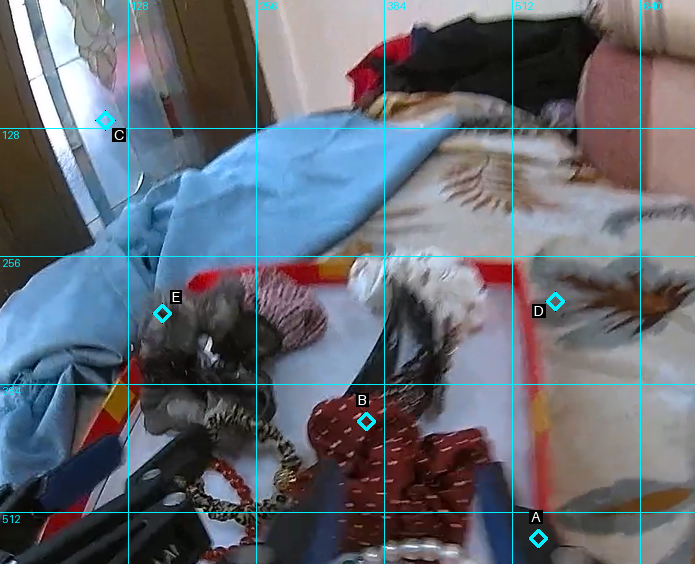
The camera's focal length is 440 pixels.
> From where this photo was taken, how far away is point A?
7.4 cm
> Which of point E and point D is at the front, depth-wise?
point E
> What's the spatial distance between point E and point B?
13.4 cm
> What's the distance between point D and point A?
25.2 cm
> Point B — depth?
19.0 cm
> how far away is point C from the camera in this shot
85.6 cm
